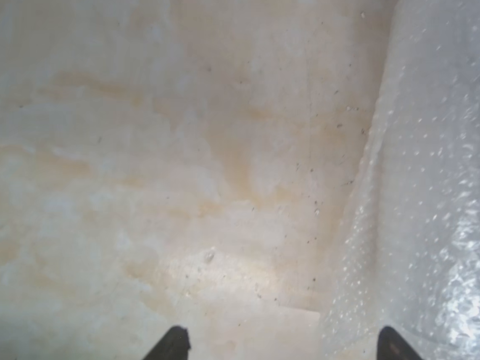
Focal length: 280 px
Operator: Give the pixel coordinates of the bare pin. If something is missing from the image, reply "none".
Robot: none
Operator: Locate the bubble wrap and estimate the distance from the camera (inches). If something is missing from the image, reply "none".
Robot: (446,179), 6.4 inches
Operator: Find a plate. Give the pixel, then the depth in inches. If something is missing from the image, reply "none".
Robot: none
